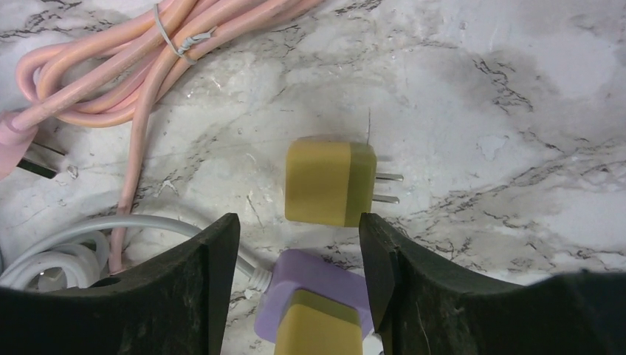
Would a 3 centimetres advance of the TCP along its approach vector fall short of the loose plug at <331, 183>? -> No
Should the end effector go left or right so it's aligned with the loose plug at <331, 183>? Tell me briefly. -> That's right.
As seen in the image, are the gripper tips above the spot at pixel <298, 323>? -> Yes.
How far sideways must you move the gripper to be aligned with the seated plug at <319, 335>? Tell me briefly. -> Around 0.8 centimetres right.
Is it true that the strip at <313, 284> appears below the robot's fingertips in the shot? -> Yes.
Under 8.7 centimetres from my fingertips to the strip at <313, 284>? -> Yes
